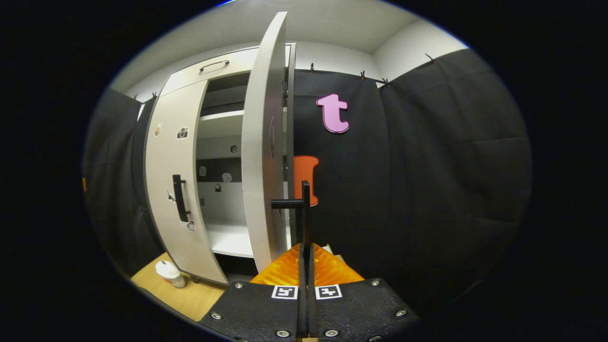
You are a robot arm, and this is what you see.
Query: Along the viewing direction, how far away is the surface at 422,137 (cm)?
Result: About 28.3 centimetres.
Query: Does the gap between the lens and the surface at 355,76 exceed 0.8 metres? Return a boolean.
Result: False
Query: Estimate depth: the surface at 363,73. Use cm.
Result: About 37.2 centimetres.
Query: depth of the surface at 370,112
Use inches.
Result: About 14.8 inches.
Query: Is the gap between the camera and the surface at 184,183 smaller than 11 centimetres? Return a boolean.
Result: False
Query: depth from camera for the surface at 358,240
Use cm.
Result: About 37.9 centimetres.
